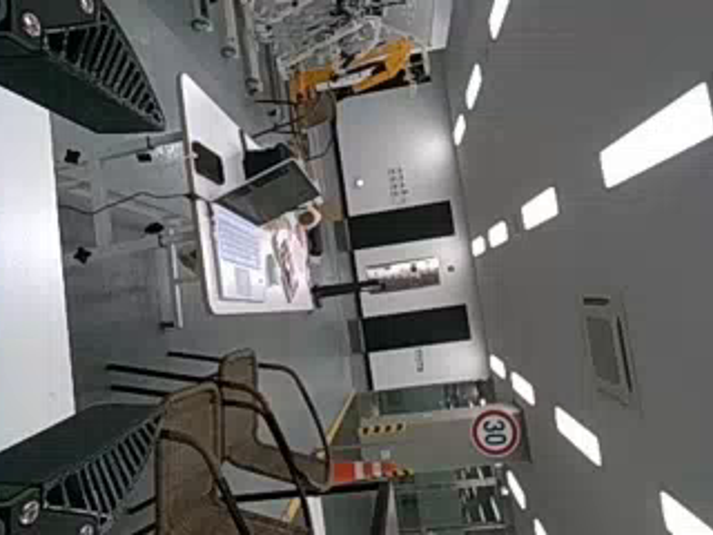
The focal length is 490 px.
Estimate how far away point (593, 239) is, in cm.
401.0
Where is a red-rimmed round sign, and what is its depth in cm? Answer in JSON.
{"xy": [495, 429], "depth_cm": 460.5}
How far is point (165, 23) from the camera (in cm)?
273.5
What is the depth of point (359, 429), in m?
8.064
